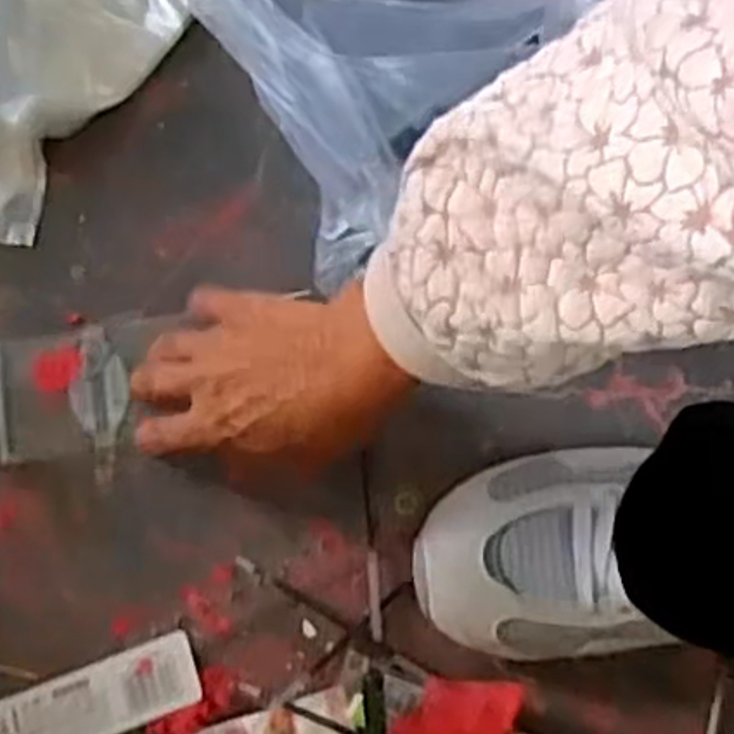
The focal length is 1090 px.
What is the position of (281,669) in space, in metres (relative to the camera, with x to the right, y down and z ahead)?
(-0.042, 0.147, 0.540)

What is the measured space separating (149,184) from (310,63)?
162 mm

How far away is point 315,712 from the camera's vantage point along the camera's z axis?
53.5cm

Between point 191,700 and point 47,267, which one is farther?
point 47,267

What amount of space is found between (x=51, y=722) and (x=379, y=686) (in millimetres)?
157

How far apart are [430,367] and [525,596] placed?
141 mm

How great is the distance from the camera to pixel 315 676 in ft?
1.77

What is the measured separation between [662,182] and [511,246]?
0.08 meters

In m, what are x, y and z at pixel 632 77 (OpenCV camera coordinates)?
(0.078, -0.085, 0.315)

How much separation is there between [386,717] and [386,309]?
0.689ft

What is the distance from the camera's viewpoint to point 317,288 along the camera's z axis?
1.964 ft

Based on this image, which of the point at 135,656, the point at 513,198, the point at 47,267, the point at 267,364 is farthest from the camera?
the point at 47,267

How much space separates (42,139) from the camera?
0.60m

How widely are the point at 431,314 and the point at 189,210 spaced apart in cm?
26.8

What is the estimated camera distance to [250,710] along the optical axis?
532mm

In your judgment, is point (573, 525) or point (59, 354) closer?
point (573, 525)

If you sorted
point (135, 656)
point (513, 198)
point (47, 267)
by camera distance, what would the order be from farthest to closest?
1. point (47, 267)
2. point (135, 656)
3. point (513, 198)

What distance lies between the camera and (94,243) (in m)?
0.60

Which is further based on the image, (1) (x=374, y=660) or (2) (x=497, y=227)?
(1) (x=374, y=660)

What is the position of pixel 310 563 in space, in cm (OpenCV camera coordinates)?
(-2.8, 9.9, 55.5)

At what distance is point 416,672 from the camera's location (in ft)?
1.75

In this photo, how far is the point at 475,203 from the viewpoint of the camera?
38.1 cm

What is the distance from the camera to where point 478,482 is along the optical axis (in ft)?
1.77
